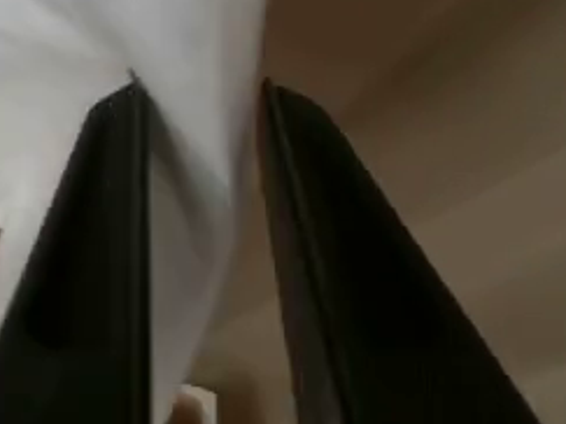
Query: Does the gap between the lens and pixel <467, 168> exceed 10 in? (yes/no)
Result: yes
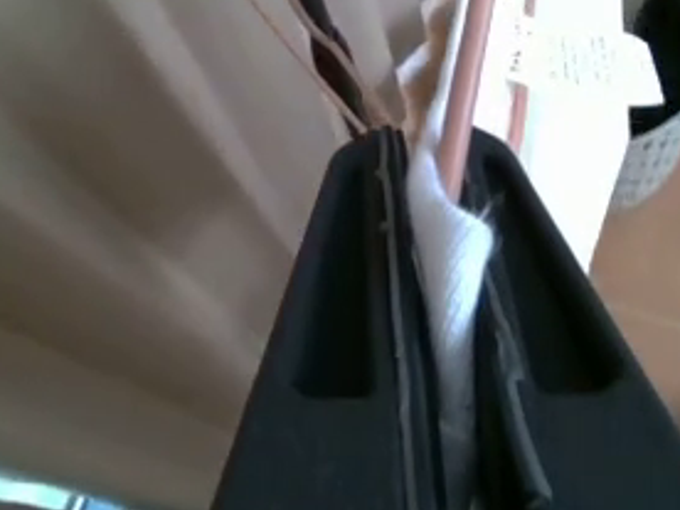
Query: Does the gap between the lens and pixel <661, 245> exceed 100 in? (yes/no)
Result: no
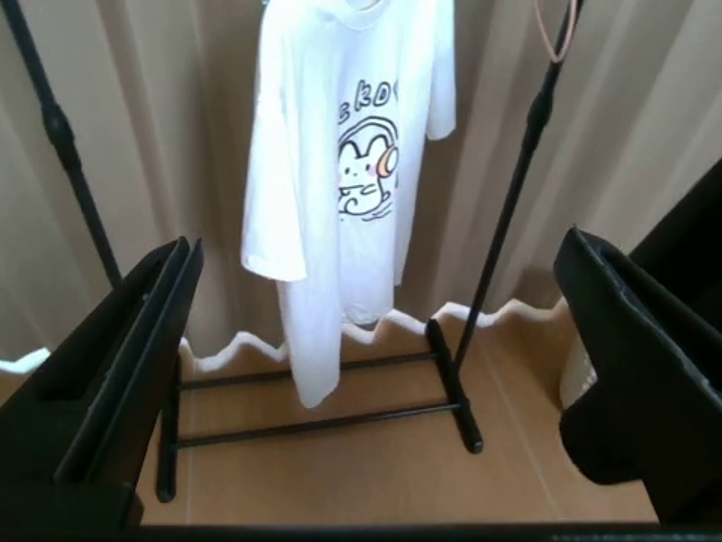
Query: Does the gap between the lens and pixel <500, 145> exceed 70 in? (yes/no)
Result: no
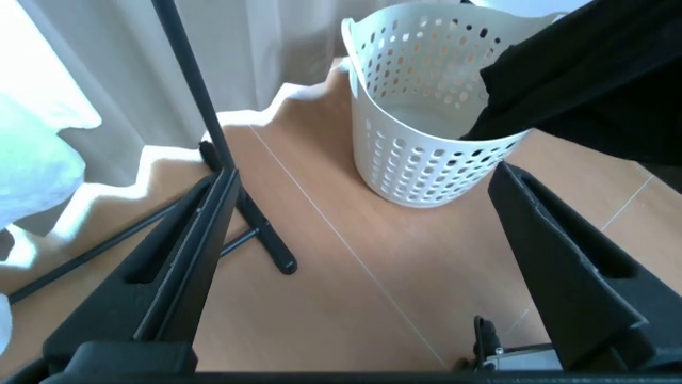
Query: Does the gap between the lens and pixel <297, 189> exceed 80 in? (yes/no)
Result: no
